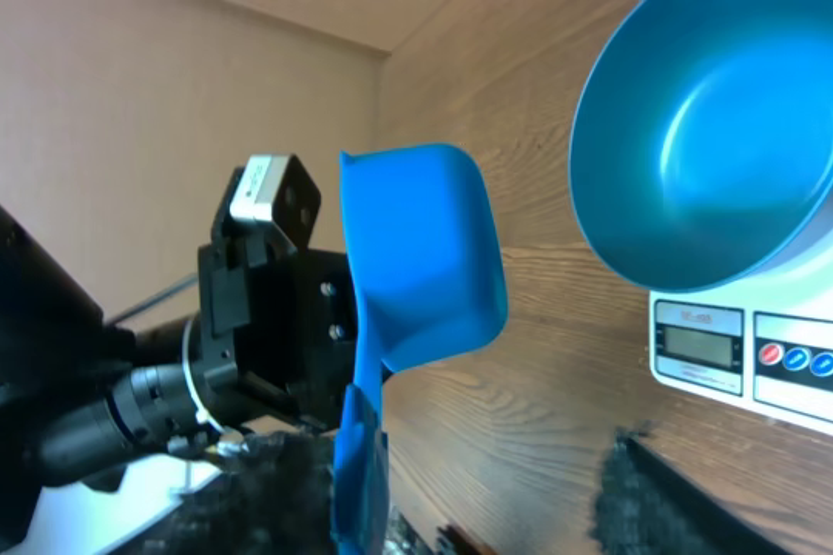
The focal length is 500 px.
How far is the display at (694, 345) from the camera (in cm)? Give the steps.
Physical span ~ 4.6 cm
Edges: (665, 339), (732, 353)
Span in the image = sqrt((732 - 665)**2 + (353 - 339)**2) = 68 px
Depth = focal length * physical span / span in the image = 500 * 4.6 / 68 = 33.8 cm
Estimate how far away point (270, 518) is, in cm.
7.4
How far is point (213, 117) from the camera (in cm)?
82.7
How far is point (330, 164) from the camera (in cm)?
94.0
